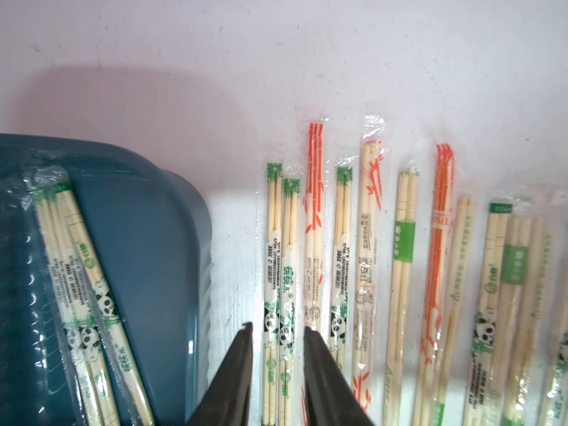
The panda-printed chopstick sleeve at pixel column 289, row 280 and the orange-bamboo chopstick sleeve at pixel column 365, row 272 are 0.055 meters apart.
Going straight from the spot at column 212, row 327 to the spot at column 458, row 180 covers 0.205 meters.
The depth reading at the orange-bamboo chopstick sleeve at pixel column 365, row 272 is 0.175 meters.
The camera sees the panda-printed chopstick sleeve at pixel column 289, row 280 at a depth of 0.176 meters.
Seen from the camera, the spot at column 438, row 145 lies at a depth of 0.165 meters.
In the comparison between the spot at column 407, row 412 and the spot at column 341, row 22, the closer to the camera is the spot at column 341, row 22.
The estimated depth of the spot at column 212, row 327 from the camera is 0.184 meters.
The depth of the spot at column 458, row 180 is 0.168 meters.
